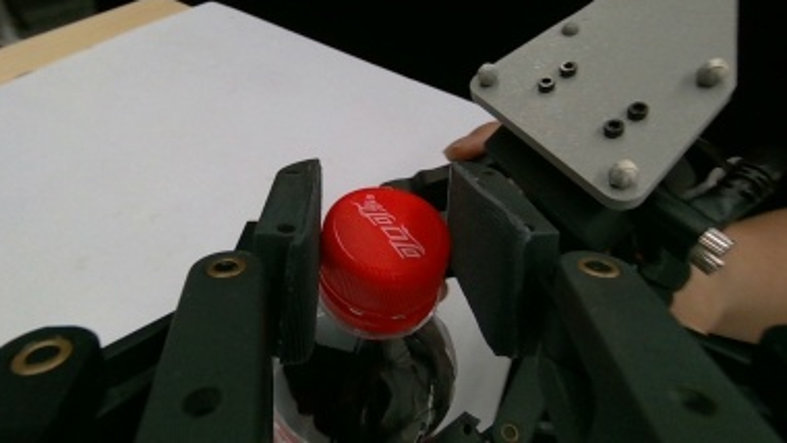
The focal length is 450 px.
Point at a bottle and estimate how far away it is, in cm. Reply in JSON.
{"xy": [373, 292], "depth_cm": 9.0}
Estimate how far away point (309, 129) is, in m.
0.44
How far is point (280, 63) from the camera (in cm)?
51.8
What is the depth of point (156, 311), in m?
0.28
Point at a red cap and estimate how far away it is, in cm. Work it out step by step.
Position in the image: (386, 239)
Opposite edges: (385, 189), (385, 336)
Size in pixels = 336 − 189 = 147 px
Physical size ≈ 3.4 cm
Depth = focal length × physical size ÷ size in pixels = 450 × 3.4 ÷ 147 = 10.4 cm
